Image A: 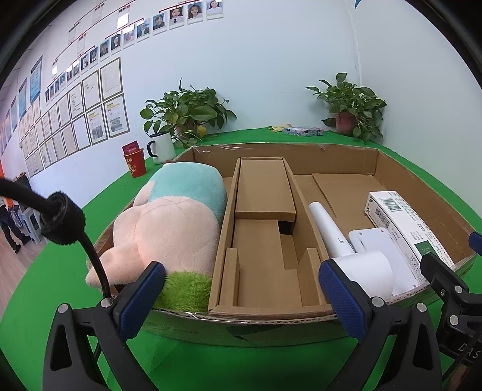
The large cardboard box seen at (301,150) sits 0.34m from the camera.
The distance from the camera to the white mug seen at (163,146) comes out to 0.55m.
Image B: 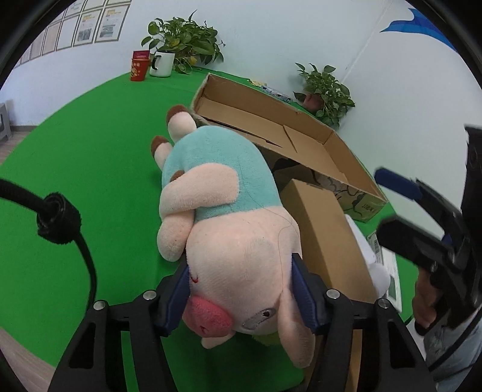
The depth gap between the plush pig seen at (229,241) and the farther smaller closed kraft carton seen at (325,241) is 0.06m.
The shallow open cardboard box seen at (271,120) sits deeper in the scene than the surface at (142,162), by 0.26m.
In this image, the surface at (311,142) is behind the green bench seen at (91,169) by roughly 0.33m.
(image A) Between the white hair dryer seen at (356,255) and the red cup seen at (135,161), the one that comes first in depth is the white hair dryer.
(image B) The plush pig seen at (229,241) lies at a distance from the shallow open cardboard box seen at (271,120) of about 0.49m.
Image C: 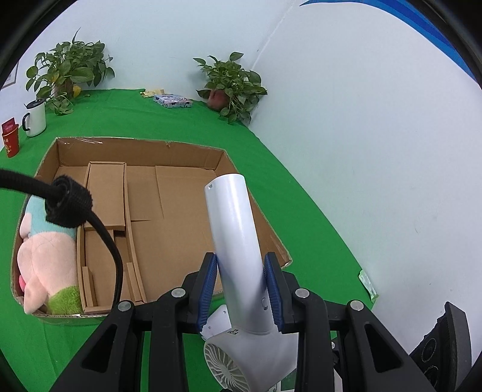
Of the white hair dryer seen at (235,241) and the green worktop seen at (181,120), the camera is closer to the white hair dryer.
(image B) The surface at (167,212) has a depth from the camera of 0.12m.
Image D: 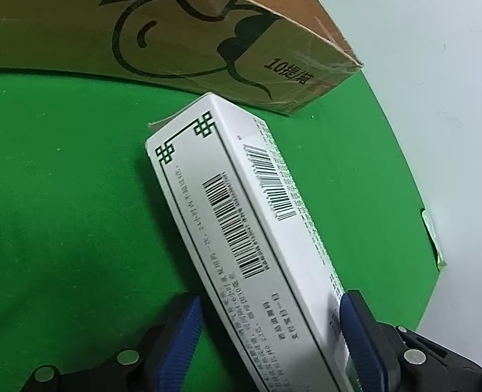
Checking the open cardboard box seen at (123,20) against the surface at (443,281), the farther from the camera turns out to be the surface at (443,281).
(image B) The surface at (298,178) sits 0.24m from the camera.
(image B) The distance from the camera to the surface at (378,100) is 0.65m.
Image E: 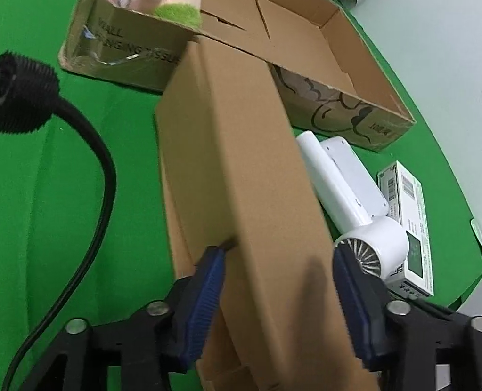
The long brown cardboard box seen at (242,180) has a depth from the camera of 0.13m.
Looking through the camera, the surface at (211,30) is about 0.30m away.
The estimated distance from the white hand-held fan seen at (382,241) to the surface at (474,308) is 0.60m.
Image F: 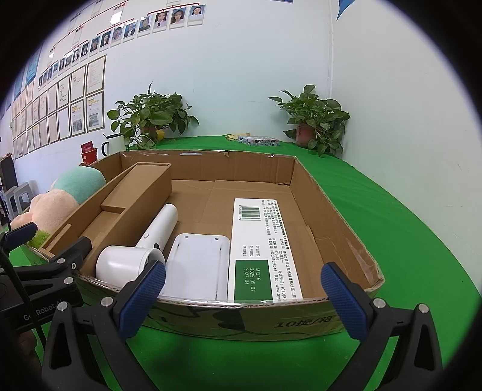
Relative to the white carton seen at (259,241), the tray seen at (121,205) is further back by 0.03m.
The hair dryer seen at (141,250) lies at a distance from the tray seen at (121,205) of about 0.12m.
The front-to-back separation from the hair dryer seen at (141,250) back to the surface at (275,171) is 0.25m.
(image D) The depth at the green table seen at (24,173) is 0.09m.
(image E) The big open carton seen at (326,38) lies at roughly 0.49m from the camera.
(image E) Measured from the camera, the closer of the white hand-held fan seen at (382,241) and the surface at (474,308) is the white hand-held fan seen at (382,241).
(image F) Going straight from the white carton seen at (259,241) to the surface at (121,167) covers 0.40m.
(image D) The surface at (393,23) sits 0.53m from the camera.
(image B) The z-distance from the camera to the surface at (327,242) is 0.16m.
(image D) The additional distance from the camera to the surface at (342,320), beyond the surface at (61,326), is 0.02m.
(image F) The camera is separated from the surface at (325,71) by 0.81m.
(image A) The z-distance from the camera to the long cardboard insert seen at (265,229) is 0.18m.
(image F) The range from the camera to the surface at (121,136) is 0.55m.
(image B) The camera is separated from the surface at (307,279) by 0.09m.
